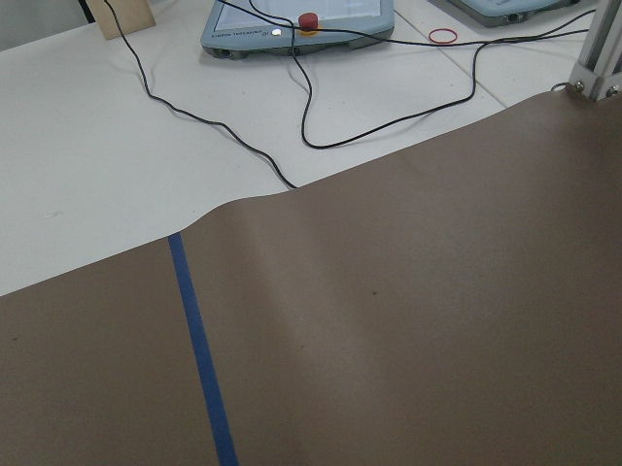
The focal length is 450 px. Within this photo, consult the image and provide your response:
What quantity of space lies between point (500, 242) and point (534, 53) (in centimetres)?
43.8

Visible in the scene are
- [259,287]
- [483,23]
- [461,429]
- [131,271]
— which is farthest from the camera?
[483,23]

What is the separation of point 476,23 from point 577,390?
0.61m

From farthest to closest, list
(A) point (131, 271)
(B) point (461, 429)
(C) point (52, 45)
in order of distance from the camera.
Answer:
1. (C) point (52, 45)
2. (A) point (131, 271)
3. (B) point (461, 429)

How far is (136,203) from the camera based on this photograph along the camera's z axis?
21.21 inches

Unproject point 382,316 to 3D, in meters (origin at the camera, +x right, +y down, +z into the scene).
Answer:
(0.046, 0.053, 0.292)

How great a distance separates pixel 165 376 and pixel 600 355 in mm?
260

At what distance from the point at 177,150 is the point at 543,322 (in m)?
0.47

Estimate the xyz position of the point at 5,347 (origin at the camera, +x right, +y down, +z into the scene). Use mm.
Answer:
(-214, 78, 314)

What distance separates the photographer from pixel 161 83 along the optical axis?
695 mm

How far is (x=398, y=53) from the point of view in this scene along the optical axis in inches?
26.11

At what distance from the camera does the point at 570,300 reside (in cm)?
28.2

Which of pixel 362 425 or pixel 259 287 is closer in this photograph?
pixel 362 425

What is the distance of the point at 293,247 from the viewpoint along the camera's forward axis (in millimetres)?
335

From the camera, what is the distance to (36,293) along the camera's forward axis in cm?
34.0

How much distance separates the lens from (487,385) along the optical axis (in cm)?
25.7

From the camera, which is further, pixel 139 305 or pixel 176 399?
pixel 139 305

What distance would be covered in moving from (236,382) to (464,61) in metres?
0.55

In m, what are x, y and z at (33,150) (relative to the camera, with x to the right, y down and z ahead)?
(-0.387, -0.118, 0.628)

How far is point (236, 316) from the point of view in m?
0.30

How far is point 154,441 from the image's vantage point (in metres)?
0.26

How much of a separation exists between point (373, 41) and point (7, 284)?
0.58 meters

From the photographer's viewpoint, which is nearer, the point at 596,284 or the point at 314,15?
the point at 596,284
